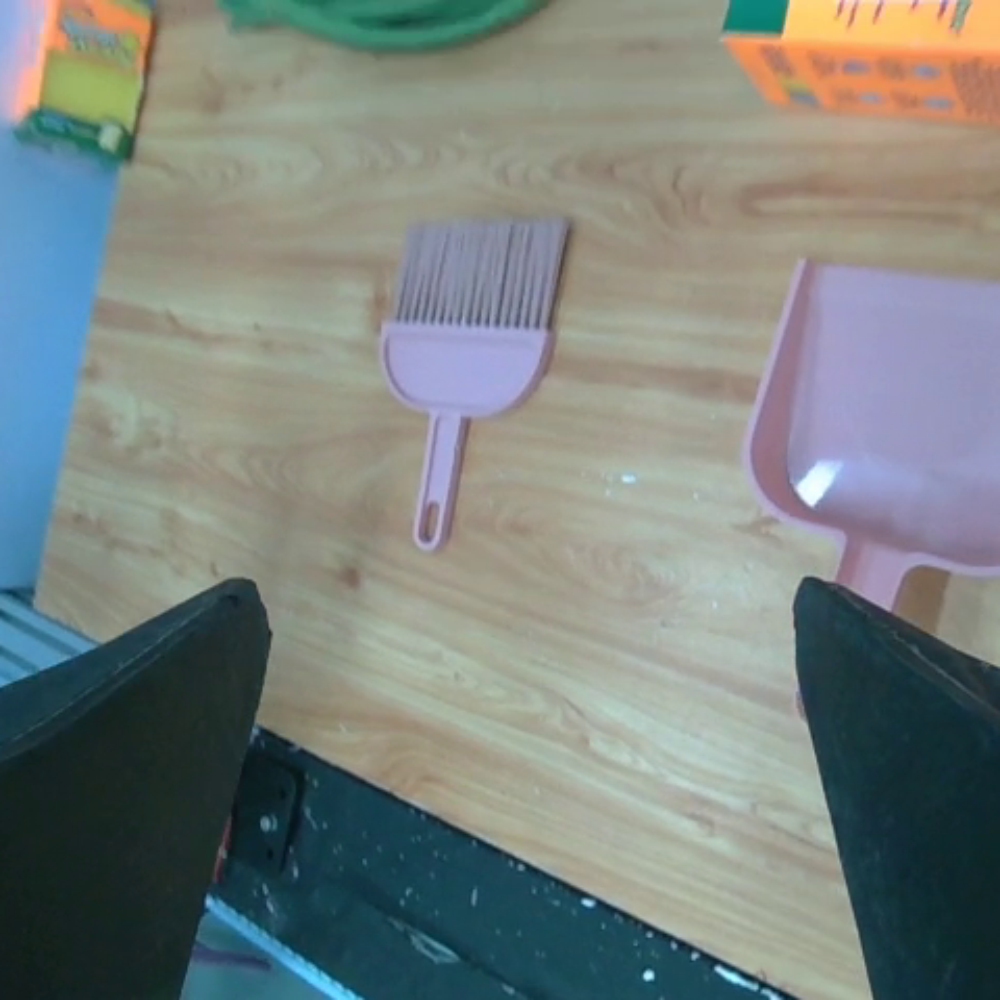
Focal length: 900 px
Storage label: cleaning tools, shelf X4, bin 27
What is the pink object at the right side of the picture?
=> A dustpan
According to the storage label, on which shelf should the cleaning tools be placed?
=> The cleaning tools should be placed on shelf X4.
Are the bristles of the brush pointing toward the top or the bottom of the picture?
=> Toward the top
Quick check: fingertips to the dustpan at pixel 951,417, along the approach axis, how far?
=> About 0.191 m
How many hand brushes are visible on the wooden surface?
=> One
